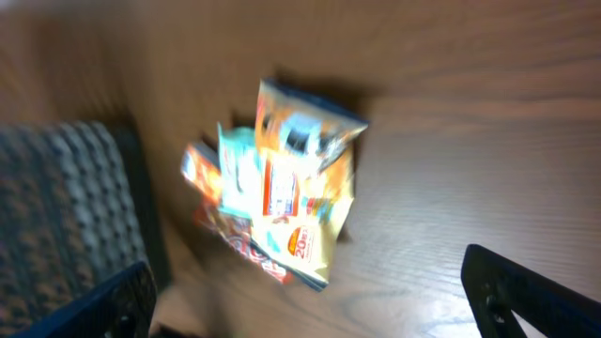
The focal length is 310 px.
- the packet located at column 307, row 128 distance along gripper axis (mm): 207
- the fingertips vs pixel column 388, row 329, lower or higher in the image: higher
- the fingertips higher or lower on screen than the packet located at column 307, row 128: lower
